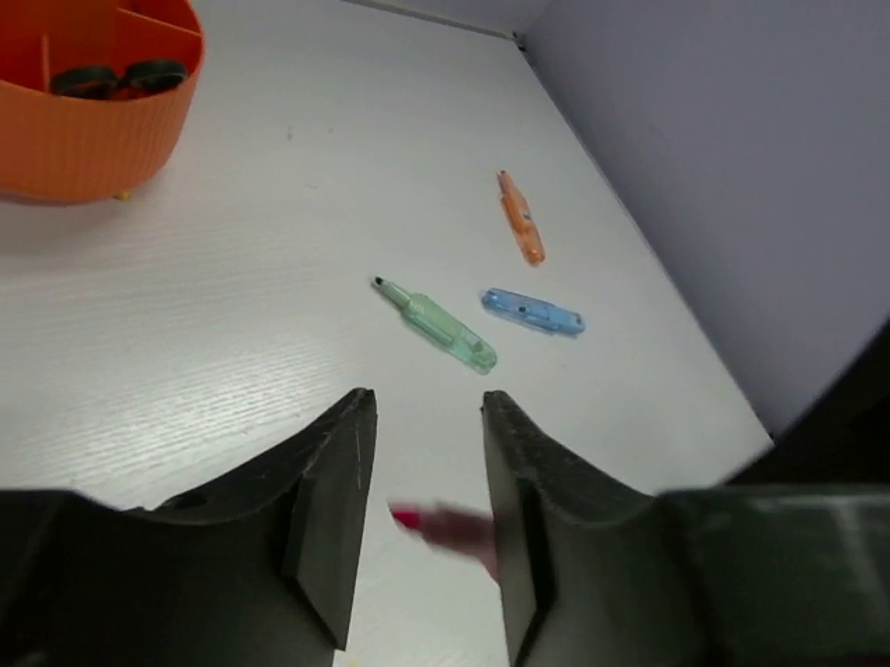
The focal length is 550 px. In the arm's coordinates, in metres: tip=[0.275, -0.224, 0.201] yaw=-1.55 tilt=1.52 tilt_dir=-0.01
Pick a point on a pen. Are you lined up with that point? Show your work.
Pen: at (424, 316)
Going straight down, the gripper lands at: (244, 554)
Error right in the picture ~ 0.096 m
Error up in the picture ~ 0.187 m
Picture right, in the arm's axes = (cos(yaw), sin(yaw)) = (cos(-1.55), sin(-1.55)) = (0.021, -1.000)
Picture up, in the arm's axes = (-sin(yaw), cos(yaw)) = (1.000, 0.021)
Move = error right * picture right + error up * picture up = 0.096 * (0.021, -1.000) + 0.187 * (1.000, 0.021) = (0.189, -0.092) m
New position = tip + move = (0.275, -0.224) + (0.189, -0.092) = (0.464, -0.316) m
Length of the move = sqrt(0.189**2 + (-0.092)**2) = 0.210 m
Lined up (within 0.02 m)? 0.210 >= 0.02, so no
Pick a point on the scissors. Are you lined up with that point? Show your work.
Scissors: at (149, 77)
Going straight down, the gripper lands at: (244, 554)
Error right in the picture ~ -0.111 m
Error up in the picture ~ 0.173 m
Picture right, in the arm's axes = (cos(yaw), sin(yaw)) = (cos(-1.55), sin(-1.55)) = (0.021, -1.000)
Picture up, in the arm's axes = (-sin(yaw), cos(yaw)) = (1.000, 0.021)
Move = error right * picture right + error up * picture up = -0.111 * (0.021, -1.000) + 0.173 * (1.000, 0.021) = (0.171, 0.115) m
New position = tip + move = (0.275, -0.224) + (0.171, 0.115) = (0.446, -0.109) m
Length of the move = sqrt(0.171**2 + 0.115**2) = 0.206 m
Lined up (within 0.02 m)? 0.206 >= 0.02, so no
